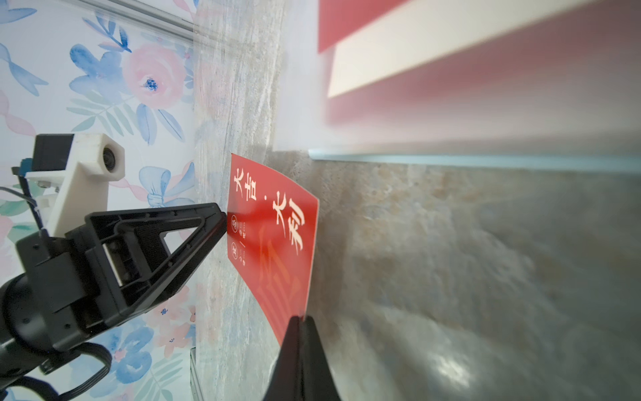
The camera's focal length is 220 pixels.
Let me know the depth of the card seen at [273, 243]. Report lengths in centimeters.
13.1 cm
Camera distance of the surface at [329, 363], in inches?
4.5 in
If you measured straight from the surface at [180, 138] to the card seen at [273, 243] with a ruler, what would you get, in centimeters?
53.6 cm
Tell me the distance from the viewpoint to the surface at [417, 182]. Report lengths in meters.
0.077 m
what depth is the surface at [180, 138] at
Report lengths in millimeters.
552 mm
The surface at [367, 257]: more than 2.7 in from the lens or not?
yes
